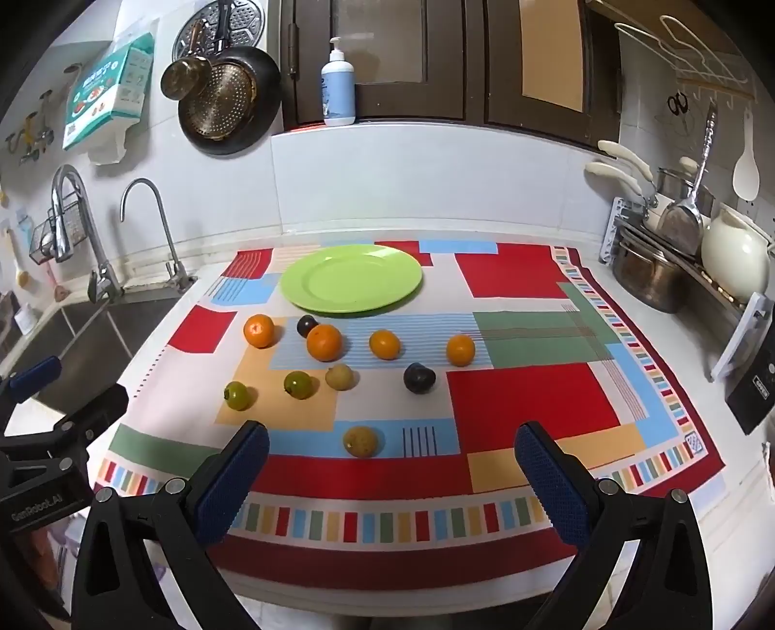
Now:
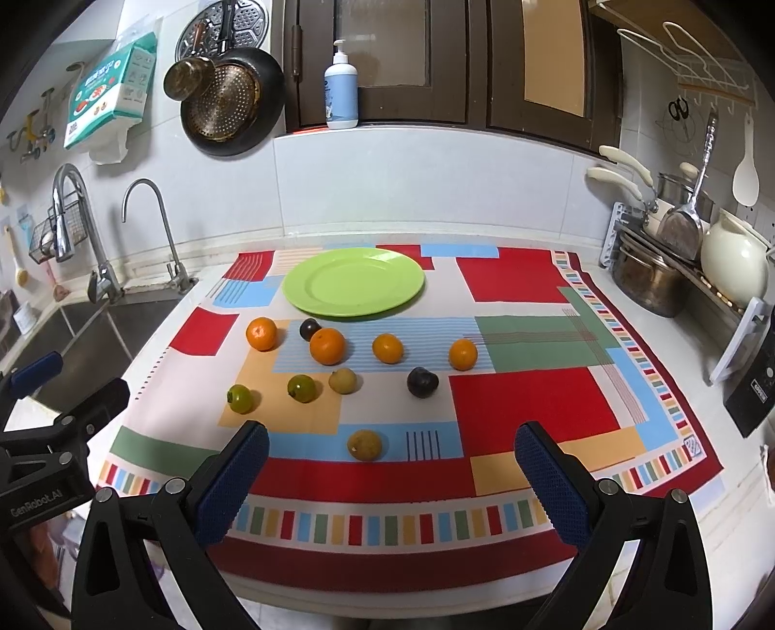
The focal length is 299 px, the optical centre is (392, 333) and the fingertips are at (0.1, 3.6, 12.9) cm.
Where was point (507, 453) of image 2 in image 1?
[505, 450]
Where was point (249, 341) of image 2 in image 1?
[247, 338]
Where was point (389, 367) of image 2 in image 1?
[386, 363]
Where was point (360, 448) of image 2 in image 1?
[356, 444]
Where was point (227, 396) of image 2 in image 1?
[224, 393]
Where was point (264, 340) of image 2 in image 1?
[261, 337]
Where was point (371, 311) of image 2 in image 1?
[368, 308]
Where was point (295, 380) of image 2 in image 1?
[292, 376]
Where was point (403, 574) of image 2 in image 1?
[398, 572]
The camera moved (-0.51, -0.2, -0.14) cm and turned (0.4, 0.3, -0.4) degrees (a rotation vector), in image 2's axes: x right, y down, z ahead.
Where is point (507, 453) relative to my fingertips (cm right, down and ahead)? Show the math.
Same point in image 1: (505, 450)
Lens distortion: too large to triangulate
Depth by eye ≈ 23.5 cm
Right of the camera ≈ 10.2 cm
Down from the camera ≈ 10.6 cm
Offset = (right, down, depth) - fingertips = (10.2, 10.6, 23.5) - (0.1, 3.6, 12.9) = (10.1, 7.0, 10.6) cm
Between the fingers? no
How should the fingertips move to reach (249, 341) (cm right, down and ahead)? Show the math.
Same point in image 1: (247, 338)
Lens distortion: small
Corrected for the turn = (247, 338) rotated by (-0.4, -0.3, 0.4) degrees = (245, 339)
Parallax in x = 245 - 249 = -4 px, too small to triangulate
Depth by eye ≈ 32.6 cm
Right of the camera ≈ -16.9 cm
Down from the camera ≈ 0.9 cm
Offset = (right, down, depth) - fingertips = (-16.9, 0.9, 32.6) - (0.1, 3.6, 12.9) = (-17.0, -2.7, 19.7) cm
Between the fingers? no
